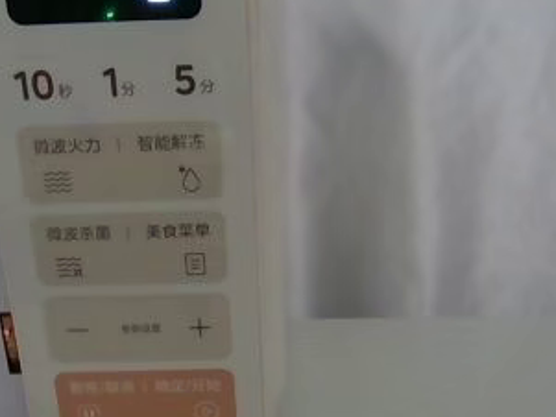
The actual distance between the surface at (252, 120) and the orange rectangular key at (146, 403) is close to 3.9 inches.
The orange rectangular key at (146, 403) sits 9.2 inches from the camera.
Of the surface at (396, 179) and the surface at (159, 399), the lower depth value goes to the surface at (159, 399).
